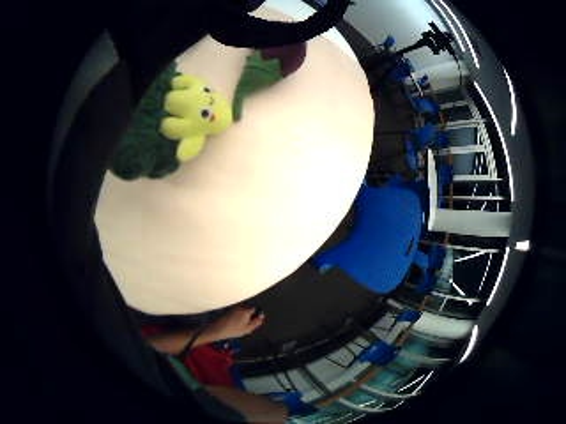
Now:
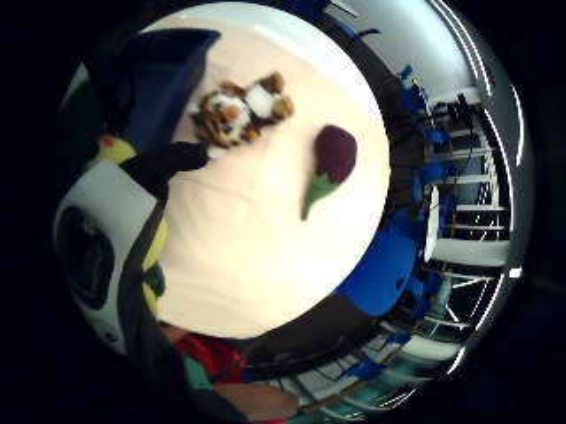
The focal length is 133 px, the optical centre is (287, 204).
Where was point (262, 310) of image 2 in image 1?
[196, 272]
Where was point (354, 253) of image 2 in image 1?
[342, 190]
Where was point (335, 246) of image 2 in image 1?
[305, 169]
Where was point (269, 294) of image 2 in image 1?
[200, 242]
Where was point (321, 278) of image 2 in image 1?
[290, 221]
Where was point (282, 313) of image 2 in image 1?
[232, 282]
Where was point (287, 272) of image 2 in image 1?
[223, 203]
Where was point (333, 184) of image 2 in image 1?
[278, 72]
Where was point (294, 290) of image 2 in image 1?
[243, 239]
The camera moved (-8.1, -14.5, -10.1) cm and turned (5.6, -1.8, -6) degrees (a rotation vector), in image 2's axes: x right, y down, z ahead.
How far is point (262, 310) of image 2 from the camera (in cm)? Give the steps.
Same point in image 1: (196, 272)
Lens distortion: too large to triangulate
Depth ≈ 25.4 cm
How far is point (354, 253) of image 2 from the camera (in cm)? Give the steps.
Same point in image 1: (342, 190)
Lens distortion: too large to triangulate
Depth ≈ 37.3 cm
